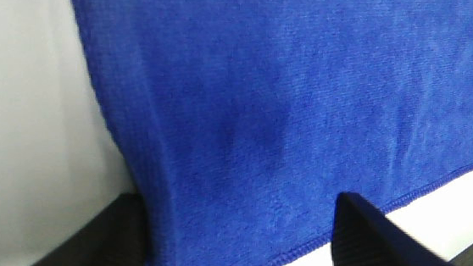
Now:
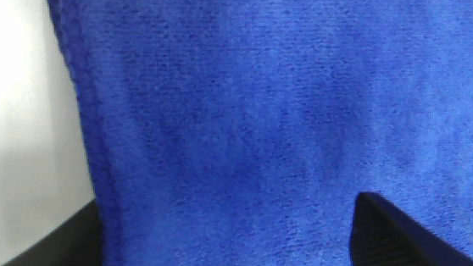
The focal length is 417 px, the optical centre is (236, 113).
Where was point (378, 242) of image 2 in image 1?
on the gripper
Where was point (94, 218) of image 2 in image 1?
on the gripper
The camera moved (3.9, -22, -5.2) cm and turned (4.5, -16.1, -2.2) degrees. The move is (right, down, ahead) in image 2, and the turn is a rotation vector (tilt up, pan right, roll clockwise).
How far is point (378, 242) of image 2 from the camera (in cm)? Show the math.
Same point in image 1: it moves with the camera, so can't triangulate
Estimated depth ≈ 10.2 cm
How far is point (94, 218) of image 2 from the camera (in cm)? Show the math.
Same point in image 1: it moves with the camera, so can't triangulate
Estimated depth ≈ 10.0 cm
